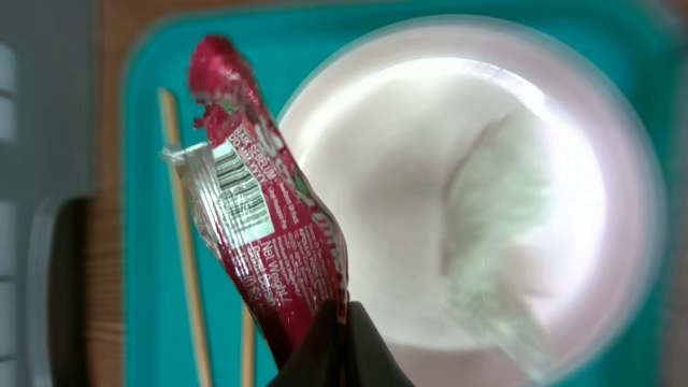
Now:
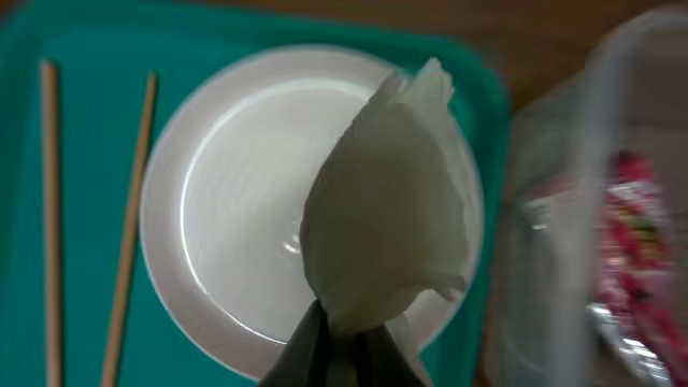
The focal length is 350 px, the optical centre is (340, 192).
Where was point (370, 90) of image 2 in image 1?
[500, 61]
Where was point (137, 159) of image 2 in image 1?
hidden
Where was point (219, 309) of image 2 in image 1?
hidden
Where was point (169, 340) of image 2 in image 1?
hidden
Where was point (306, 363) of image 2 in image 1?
on the gripper
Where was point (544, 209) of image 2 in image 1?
out of view
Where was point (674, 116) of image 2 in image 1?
out of view
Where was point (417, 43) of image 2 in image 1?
out of view
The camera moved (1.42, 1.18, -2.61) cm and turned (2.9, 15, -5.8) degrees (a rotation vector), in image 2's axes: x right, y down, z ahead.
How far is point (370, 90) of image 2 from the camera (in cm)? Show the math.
Match in image 1: (500, 61)
Lens distortion: small
With the camera's turn undone = (500, 61) rotated by (-2.9, -15, 5.8) degrees = (408, 101)
Disparity in x = 408 − 370 = 38 px
Pixels from centre = 408 − 340 = 68 px
Depth = (focal length × move right − pixels from centre × move ahead) ÷ disparity = (350 × 1.42 − 68 × (-2.61)) ÷ 38 = (497 − (-177.48)) ÷ 38 = 674.48 ÷ 38 = 17.7 cm
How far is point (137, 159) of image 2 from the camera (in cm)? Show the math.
Match in image 1: hidden, so can't triangulate
Depth ≈ 19.0 cm
